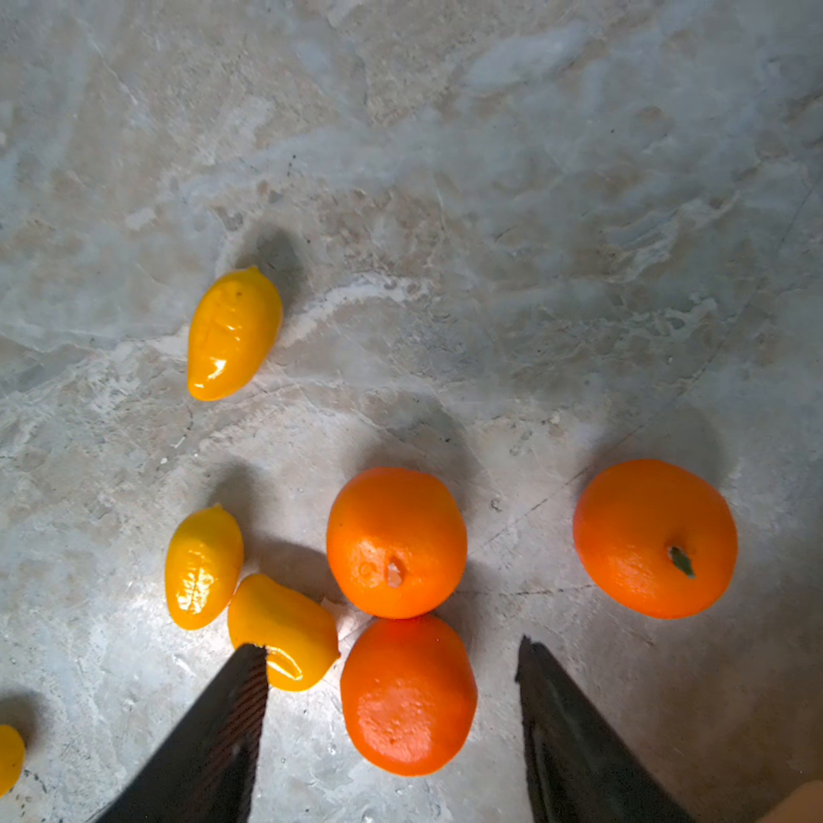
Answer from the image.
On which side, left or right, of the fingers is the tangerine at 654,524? right
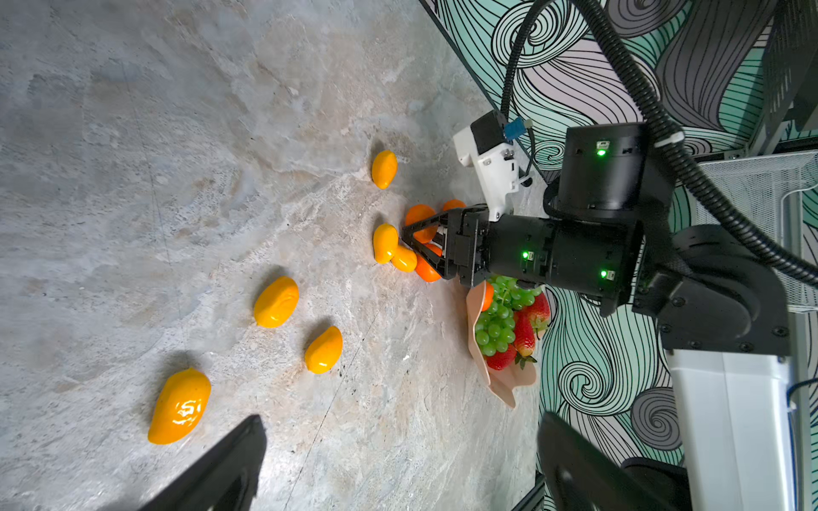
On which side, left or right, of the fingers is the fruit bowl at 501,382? right
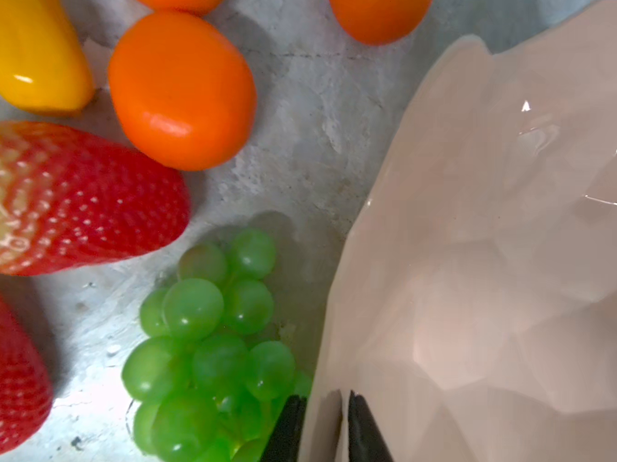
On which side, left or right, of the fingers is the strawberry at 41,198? left
